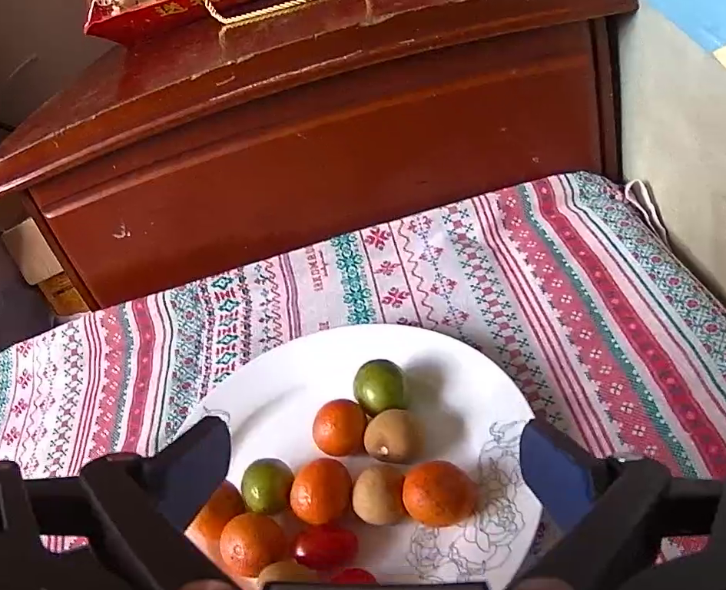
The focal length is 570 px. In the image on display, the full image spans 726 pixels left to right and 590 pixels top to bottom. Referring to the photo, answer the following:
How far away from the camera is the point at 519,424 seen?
26.6 centimetres

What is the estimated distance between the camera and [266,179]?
39.6cm

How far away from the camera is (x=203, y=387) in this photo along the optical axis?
35.8 cm

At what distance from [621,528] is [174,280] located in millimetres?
421

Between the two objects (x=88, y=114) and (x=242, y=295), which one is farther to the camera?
(x=242, y=295)

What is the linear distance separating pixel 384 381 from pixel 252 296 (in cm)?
16.1

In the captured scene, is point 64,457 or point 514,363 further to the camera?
point 64,457

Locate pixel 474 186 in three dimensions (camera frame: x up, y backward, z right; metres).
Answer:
(0.080, -0.413, 0.082)

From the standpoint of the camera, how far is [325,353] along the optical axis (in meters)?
0.34

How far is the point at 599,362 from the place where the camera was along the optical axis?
11.56 inches

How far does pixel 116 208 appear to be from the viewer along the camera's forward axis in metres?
0.40

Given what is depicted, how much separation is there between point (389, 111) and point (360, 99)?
22 millimetres

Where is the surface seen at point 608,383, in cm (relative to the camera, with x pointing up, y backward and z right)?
(-4.7, -28.1, 13.0)

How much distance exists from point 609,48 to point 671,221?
0.430ft

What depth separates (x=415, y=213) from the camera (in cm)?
42.3

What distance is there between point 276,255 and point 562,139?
0.764 feet

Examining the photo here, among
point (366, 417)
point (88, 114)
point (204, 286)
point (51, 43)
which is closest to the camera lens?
point (366, 417)

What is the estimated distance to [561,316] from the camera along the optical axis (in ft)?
1.07

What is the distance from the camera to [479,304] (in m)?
0.36

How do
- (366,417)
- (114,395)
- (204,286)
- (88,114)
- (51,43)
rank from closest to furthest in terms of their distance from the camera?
(366,417), (88,114), (114,395), (204,286), (51,43)

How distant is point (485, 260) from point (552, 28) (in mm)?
166

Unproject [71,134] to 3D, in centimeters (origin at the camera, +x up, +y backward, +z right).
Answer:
(10.9, -34.4, -19.9)

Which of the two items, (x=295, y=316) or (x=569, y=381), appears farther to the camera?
(x=295, y=316)
